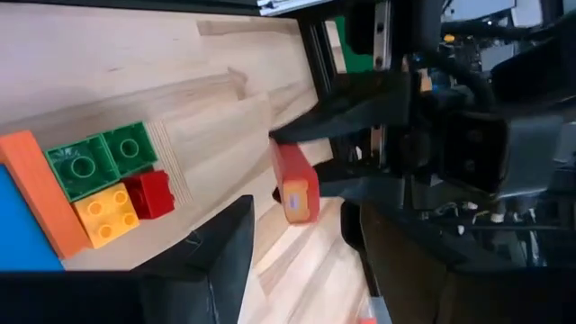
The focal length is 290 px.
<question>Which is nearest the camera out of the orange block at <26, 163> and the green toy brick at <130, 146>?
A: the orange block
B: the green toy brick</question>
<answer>A</answer>
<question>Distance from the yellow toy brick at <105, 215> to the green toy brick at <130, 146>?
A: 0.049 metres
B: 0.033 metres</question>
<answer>A</answer>
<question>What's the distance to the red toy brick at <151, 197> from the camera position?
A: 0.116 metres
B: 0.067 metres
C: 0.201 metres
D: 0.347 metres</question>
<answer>C</answer>
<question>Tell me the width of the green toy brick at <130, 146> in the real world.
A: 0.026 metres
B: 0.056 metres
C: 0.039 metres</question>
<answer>A</answer>
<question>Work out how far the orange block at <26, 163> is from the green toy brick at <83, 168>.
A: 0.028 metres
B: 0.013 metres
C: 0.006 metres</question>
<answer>A</answer>
